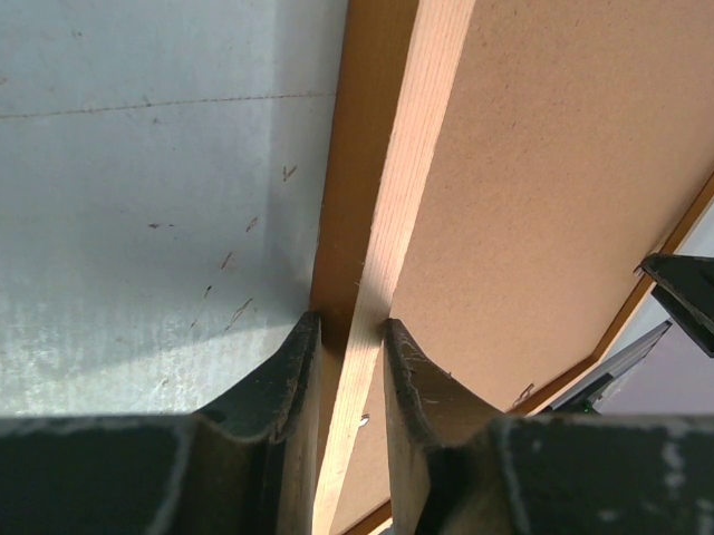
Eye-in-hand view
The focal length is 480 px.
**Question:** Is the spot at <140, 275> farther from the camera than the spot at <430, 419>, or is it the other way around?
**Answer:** the spot at <140, 275>

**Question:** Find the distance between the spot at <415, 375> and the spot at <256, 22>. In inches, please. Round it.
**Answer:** 3 in

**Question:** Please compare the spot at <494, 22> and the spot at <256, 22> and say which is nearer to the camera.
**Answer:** the spot at <256, 22>

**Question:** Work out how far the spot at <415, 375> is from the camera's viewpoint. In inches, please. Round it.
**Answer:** 4 in

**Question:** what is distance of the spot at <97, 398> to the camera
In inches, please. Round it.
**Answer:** 5 in

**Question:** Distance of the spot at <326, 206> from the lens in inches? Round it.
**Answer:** 5 in

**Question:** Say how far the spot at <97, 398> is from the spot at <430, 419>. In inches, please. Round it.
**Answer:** 4 in

